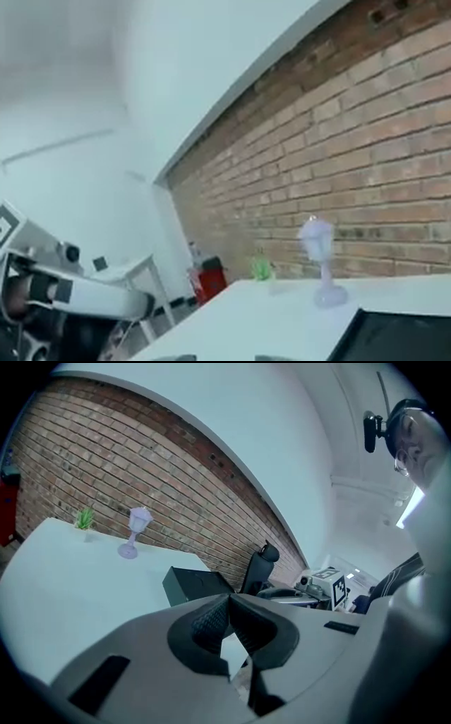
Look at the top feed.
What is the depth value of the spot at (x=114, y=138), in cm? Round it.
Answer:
221 centimetres
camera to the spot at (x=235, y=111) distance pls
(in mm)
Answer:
1146 millimetres
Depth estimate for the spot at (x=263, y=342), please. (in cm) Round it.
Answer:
37 centimetres
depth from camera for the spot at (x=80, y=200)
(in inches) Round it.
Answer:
77 inches
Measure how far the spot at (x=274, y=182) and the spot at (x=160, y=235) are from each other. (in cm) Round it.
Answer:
154 centimetres
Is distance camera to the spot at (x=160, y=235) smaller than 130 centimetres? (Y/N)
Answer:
N
